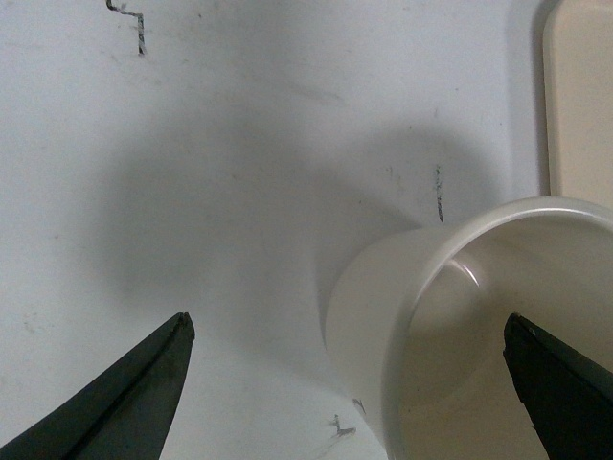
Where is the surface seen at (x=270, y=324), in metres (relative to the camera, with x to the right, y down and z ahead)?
(-0.015, 0.037, 0.161)

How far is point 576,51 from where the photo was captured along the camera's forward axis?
19.4 centimetres

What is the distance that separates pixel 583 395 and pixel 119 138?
0.172 meters

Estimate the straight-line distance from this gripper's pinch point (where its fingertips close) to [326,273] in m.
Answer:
0.065

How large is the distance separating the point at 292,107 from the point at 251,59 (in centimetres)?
2.8

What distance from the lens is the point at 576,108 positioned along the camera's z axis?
0.627ft

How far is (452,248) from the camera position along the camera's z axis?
86mm

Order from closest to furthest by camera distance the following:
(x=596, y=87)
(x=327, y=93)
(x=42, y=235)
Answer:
(x=42, y=235) → (x=327, y=93) → (x=596, y=87)

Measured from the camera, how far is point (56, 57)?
157 mm

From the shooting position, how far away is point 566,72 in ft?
0.630

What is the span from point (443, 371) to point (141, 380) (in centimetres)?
13.7

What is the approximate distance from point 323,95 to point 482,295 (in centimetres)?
11.7

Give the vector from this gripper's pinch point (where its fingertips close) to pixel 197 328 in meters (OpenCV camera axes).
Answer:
(-0.053, 0.017, 0.055)

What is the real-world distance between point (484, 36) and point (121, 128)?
17.7cm

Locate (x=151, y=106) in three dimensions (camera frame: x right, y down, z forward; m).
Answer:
(-0.065, -0.054, 0.161)

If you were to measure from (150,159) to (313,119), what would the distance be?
72 millimetres

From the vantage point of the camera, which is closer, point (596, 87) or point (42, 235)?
point (42, 235)

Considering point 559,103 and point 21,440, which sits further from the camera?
point 559,103

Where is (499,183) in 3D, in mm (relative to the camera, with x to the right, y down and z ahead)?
(93, -25, 183)

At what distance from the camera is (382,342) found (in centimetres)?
8.7

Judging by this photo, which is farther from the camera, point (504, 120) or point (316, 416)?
point (504, 120)

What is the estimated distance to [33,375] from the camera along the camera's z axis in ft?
0.479

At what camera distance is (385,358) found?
8.4 cm

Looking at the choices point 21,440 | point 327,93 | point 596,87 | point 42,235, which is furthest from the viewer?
point 596,87

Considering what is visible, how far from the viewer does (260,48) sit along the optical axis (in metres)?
0.170

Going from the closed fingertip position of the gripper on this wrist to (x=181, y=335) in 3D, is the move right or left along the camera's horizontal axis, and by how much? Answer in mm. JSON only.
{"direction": "left", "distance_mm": 39}

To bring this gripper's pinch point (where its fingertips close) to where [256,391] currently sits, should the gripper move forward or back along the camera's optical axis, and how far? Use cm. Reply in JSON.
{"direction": "forward", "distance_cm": 5.6}
